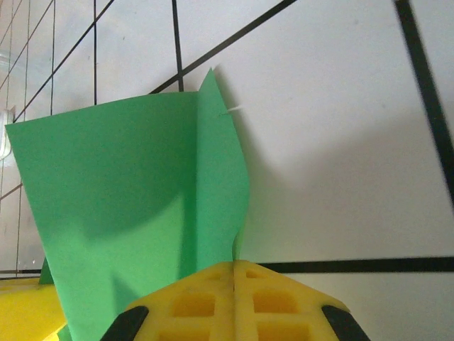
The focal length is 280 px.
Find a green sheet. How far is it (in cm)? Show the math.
Location: (136, 184)
Opposite edges: (40, 236), (246, 172)
Span in pixels = sqrt((246 - 40)^2 + (236 - 172)^2) = 216 px
Actual span ≈ 8.9 cm
Distance = focal length * actual span / span in pixels = 280 * 8.9 / 216 = 11.5 cm
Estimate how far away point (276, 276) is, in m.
0.08
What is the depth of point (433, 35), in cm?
7.7
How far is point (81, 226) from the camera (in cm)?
11.5
